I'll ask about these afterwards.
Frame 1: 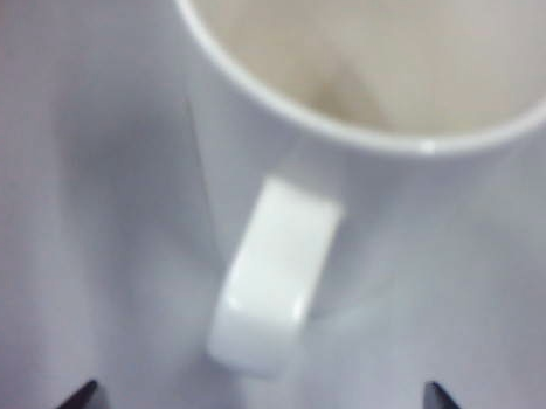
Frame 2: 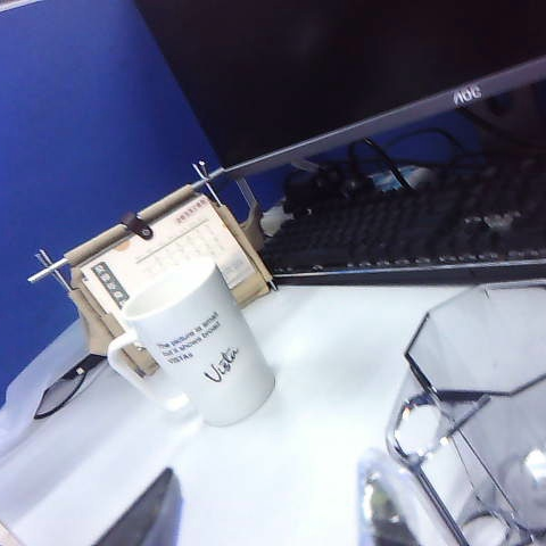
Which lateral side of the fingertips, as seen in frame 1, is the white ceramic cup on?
right
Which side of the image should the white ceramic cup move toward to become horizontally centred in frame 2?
right
